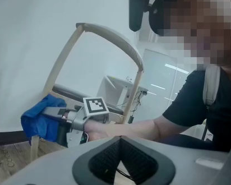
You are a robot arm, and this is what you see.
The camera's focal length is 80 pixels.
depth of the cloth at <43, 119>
The z-distance from the camera to the cloth at <43, 119> is 19.3 cm.
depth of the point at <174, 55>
The z-distance from the camera to the point at <174, 55> is 212.9 cm.
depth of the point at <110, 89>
The z-distance from the camera to the point at <110, 89> is 147.1 cm.
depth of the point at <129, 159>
The z-distance from the camera to the point at <129, 159> is 8.0 cm.
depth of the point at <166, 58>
The z-distance from the camera to the point at <166, 58> is 216.5 cm.
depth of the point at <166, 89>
The z-distance from the camera to the point at <166, 89> is 202.9 cm.
